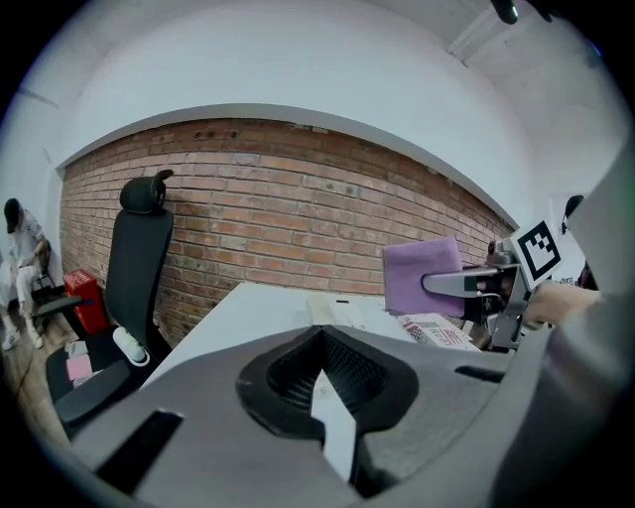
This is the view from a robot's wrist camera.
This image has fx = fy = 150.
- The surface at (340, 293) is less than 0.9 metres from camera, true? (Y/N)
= Y.
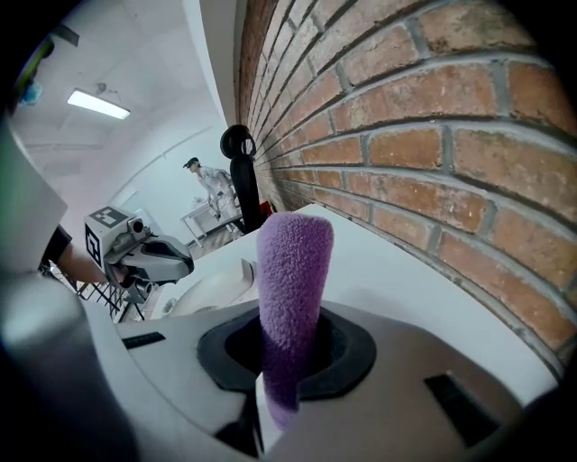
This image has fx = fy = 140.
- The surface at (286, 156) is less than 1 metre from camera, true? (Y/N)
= Y.
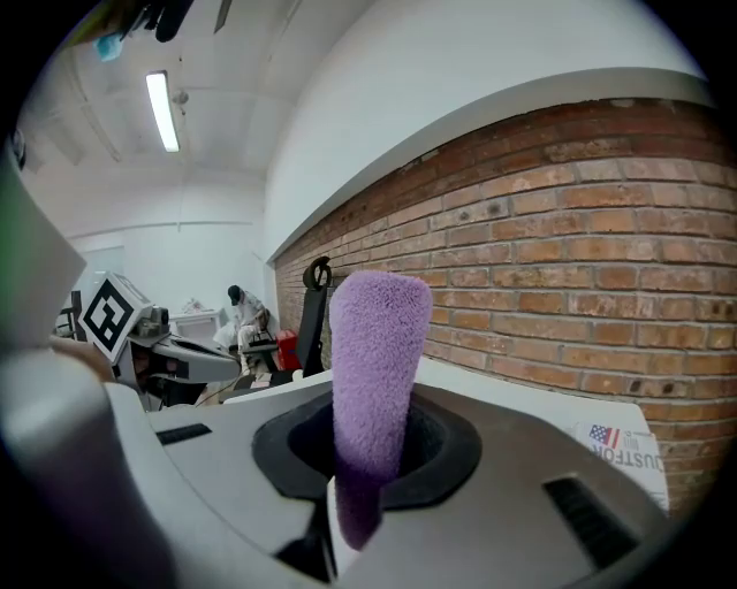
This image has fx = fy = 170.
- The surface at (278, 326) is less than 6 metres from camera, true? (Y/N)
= Y.
